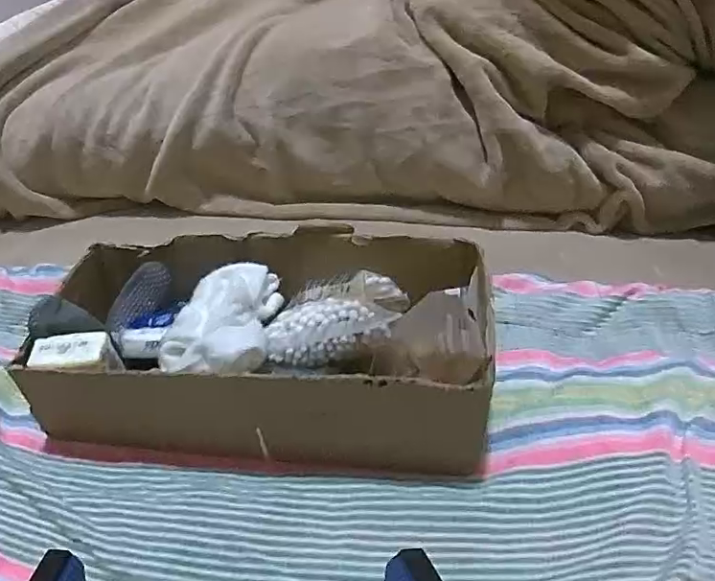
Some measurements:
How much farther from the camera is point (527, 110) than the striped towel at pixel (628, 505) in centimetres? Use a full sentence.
Point (527, 110) sits deeper in the scene than the striped towel at pixel (628, 505), by 26.5 centimetres.
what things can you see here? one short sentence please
there's a cardboard box of mixed items, including something white and bunched up and a bundle of cotton swabs, on a striped cloth, with a tan blanket behind it and two dark gripper tips at the bottom.
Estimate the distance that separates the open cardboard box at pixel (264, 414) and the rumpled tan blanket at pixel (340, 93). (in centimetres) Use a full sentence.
A string stretched from the open cardboard box at pixel (264, 414) to the rumpled tan blanket at pixel (340, 93) would measure 35.7 centimetres.
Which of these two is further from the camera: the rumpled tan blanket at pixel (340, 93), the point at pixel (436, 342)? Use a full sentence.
Checking the rumpled tan blanket at pixel (340, 93) against the point at pixel (436, 342), the farther from the camera turns out to be the rumpled tan blanket.
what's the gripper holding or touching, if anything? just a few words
nothing
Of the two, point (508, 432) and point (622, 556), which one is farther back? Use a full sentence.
Of point (508, 432) and point (622, 556), the more remote from the camera is point (508, 432).
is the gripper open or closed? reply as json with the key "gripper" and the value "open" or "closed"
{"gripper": "open"}
